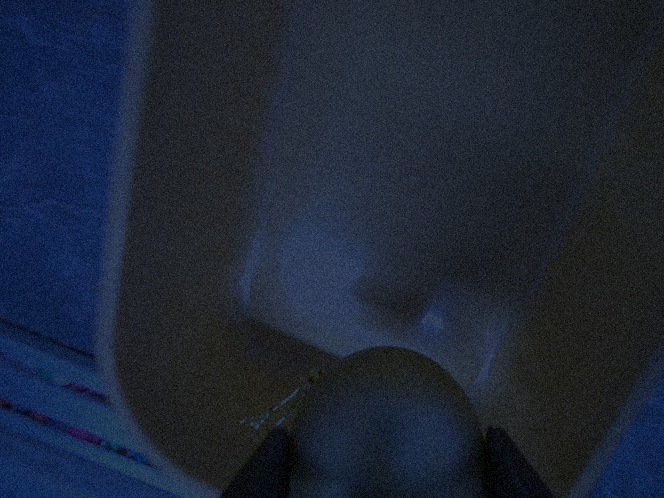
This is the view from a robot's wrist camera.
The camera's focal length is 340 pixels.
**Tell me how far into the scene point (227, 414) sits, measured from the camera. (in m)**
0.148

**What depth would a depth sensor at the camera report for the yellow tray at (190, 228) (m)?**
0.137

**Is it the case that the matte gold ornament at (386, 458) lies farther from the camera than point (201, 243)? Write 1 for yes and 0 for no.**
0

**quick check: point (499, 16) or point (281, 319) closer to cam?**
point (499, 16)

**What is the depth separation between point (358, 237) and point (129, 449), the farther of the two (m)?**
0.067

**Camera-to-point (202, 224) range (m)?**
0.143

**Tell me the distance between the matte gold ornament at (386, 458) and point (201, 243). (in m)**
0.106

